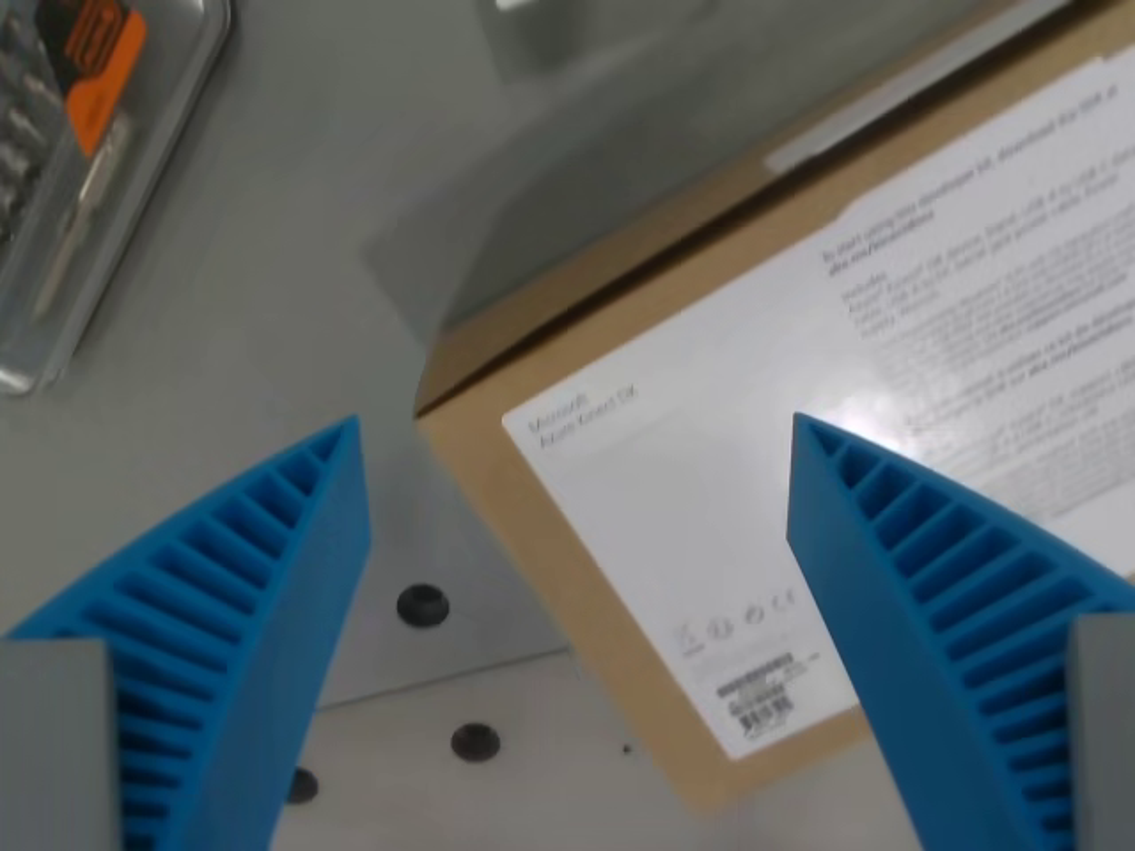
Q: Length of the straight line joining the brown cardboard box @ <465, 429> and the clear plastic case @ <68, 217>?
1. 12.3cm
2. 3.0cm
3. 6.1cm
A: 1
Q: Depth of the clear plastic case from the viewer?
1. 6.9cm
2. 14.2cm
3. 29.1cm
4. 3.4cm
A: 3
